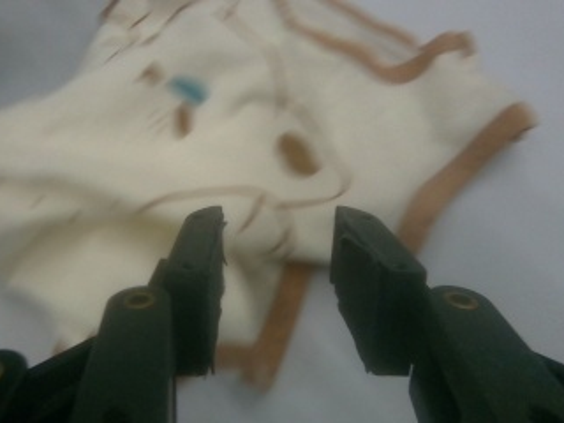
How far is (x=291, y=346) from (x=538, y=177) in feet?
0.452

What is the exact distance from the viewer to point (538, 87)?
209mm

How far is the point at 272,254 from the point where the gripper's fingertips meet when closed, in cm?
4.1

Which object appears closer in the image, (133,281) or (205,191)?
(133,281)

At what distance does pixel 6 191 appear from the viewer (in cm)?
13.6

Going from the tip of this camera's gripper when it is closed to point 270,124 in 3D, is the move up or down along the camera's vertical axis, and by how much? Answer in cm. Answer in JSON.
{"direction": "up", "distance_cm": 4.8}

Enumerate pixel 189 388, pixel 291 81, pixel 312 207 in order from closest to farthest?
pixel 189 388 → pixel 312 207 → pixel 291 81

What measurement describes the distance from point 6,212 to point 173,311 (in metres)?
0.104

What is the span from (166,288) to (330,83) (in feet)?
0.524

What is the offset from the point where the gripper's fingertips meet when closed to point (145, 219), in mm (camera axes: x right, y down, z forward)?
(-47, -4, 21)

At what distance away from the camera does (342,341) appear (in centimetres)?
15.2

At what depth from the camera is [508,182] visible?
7.29 inches

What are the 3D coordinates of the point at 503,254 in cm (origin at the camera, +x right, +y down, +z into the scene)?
(9.3, 1.8, 17.1)

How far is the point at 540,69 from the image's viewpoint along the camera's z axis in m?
0.214

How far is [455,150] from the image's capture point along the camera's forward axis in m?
0.184

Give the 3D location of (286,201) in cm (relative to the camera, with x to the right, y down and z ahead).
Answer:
(0.1, -0.4, 16.6)

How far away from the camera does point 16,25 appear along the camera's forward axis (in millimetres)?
210

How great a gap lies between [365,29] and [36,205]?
0.618 ft

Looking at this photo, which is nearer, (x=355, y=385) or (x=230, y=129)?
(x=355, y=385)

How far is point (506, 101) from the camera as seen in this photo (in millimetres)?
190

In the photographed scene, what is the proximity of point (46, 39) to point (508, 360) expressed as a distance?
25.4 centimetres

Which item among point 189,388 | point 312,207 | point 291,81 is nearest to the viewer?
point 189,388

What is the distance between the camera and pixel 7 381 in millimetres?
50

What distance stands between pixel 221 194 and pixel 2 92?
0.469ft

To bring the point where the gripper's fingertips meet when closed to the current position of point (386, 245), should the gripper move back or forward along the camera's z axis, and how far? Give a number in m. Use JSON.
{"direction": "back", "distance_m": 0.032}

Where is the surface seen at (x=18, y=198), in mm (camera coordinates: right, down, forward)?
(-100, -5, 135)

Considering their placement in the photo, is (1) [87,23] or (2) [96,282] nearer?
(2) [96,282]
